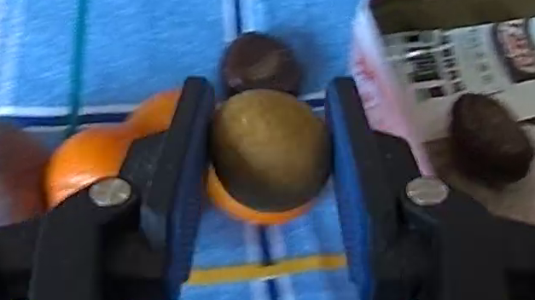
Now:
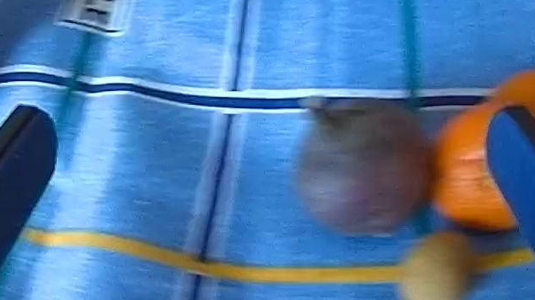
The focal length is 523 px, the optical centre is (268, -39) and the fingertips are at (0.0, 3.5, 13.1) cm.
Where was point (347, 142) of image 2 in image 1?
out of view
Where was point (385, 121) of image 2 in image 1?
out of view
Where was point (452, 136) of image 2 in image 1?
[53, 160]
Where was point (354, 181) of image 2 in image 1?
out of view
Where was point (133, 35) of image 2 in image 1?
out of view
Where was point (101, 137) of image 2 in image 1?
out of view
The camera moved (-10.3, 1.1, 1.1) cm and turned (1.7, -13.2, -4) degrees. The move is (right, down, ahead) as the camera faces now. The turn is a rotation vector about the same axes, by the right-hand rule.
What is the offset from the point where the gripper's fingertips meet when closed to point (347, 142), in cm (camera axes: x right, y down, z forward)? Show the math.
Same point in image 1: out of view, so can't triangulate
Depth by eye ≈ 15.8 cm
Right of the camera ≈ 2.5 cm
Down from the camera ≈ 5.8 cm
Offset = (right, down, depth) - fingertips = (2.5, 5.8, 15.8) - (0.0, 3.5, 13.1) = (2.5, 2.3, 2.7) cm
Would closing now pinch that exact spot? no
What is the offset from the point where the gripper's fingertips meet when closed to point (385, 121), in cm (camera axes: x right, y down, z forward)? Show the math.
Same point in image 1: out of view, so can't triangulate
Depth by eye ≈ 16.3 cm
Right of the camera ≈ 3.8 cm
Down from the camera ≈ 5.2 cm
Offset = (right, down, depth) - fingertips = (3.8, 5.2, 16.3) - (0.0, 3.5, 13.1) = (3.8, 1.7, 3.2) cm
Would closing now pinch that exact spot? no
